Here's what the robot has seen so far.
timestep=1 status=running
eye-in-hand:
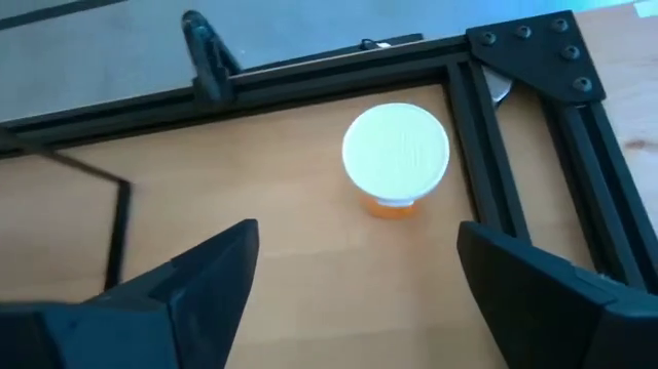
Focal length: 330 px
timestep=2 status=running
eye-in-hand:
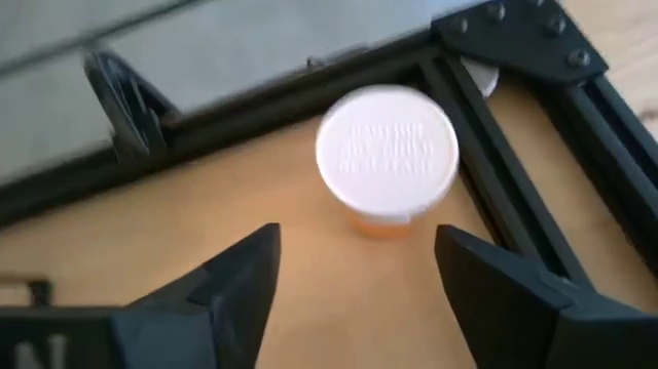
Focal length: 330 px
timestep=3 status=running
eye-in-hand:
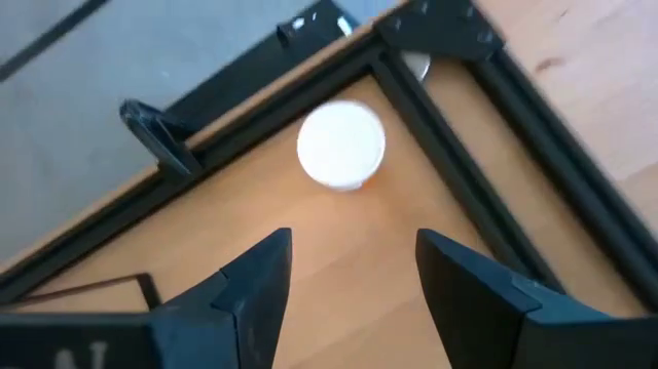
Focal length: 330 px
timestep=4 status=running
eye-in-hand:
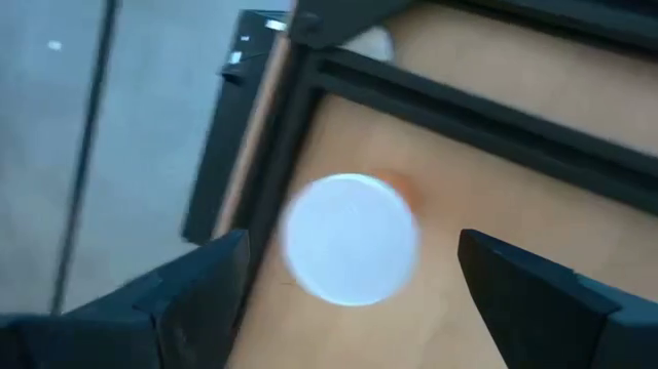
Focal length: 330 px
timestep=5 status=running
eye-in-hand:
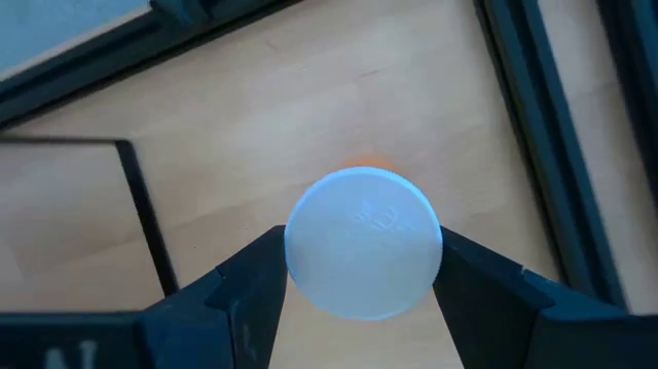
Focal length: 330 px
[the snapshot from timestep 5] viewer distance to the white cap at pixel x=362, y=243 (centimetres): 9.2
